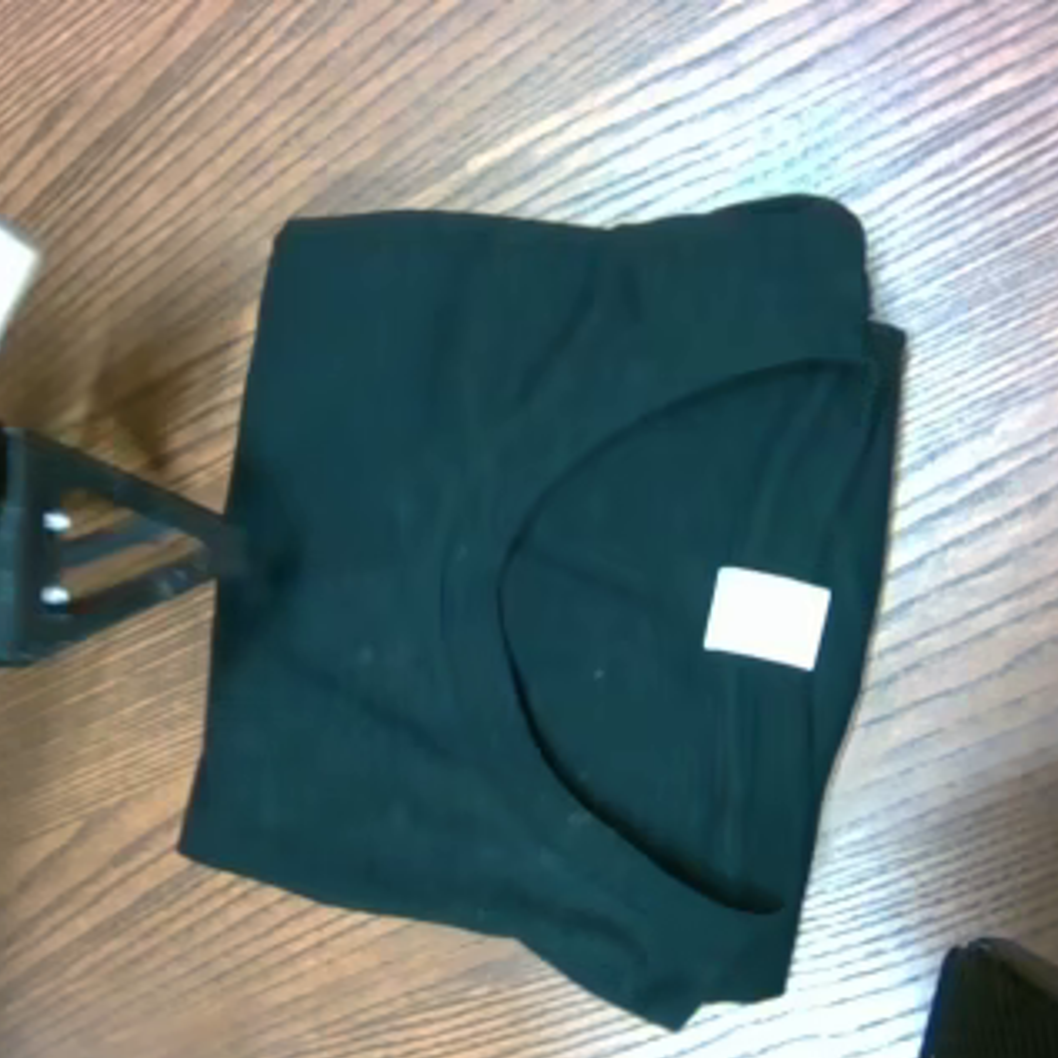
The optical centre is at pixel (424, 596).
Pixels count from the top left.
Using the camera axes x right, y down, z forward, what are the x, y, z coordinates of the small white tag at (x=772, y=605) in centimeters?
(11.1, 0.3, 34.3)
